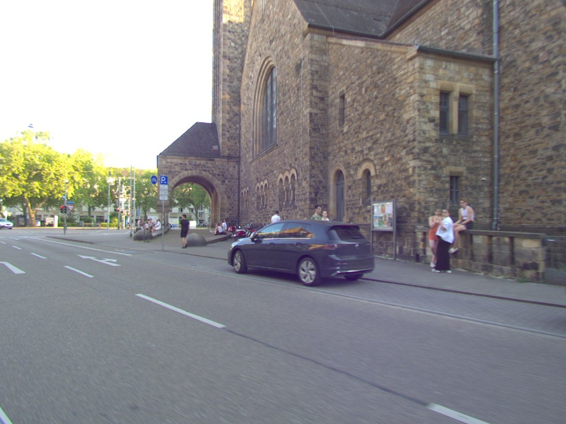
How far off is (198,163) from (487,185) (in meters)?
24.2

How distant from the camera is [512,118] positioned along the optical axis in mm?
12736

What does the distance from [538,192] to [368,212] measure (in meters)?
5.46

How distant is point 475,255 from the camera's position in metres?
10.1

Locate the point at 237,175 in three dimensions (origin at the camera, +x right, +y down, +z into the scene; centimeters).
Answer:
(-413, -325, 3343)

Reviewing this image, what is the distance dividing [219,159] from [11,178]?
2343 inches

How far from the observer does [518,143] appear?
41.0 feet

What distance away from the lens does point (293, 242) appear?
28.1 ft

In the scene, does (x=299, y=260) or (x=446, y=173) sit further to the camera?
(x=446, y=173)

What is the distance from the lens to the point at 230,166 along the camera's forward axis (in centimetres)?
3330

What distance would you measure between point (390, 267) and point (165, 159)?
2516 centimetres

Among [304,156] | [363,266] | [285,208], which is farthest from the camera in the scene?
[285,208]

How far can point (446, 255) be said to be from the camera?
988cm

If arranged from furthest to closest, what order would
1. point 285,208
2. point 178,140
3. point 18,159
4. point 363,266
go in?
point 18,159 > point 178,140 > point 285,208 > point 363,266

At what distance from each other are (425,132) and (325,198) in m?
6.82

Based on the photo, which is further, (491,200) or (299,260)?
(491,200)

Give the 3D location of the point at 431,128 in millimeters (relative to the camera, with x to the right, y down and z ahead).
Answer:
(4878, -2678, 12550)

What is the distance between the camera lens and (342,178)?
705 inches

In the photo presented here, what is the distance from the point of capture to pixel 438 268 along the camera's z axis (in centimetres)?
995

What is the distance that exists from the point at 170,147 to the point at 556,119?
27796mm

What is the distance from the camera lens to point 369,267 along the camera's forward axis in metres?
8.34

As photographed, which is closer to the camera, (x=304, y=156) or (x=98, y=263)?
(x=98, y=263)

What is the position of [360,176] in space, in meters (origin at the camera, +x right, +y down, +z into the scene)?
(3.23, -1.43, 15.72)
